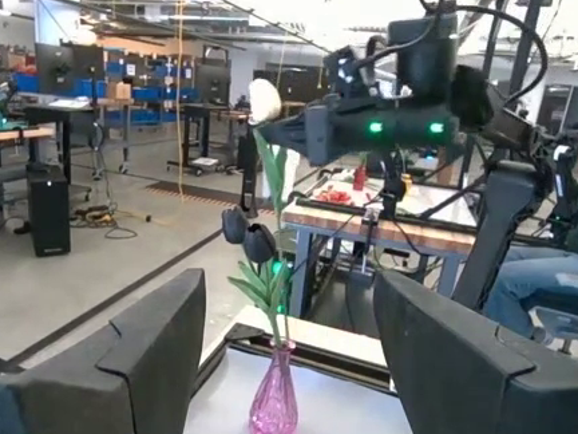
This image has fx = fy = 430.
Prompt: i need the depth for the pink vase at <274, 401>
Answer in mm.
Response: 583

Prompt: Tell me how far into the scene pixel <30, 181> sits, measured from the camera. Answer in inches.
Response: 116.4

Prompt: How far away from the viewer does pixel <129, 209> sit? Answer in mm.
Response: 4232

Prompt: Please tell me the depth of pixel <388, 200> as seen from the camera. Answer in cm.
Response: 178.4

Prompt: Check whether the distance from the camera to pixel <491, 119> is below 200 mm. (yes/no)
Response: no

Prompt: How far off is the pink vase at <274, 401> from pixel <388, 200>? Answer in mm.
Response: 1310

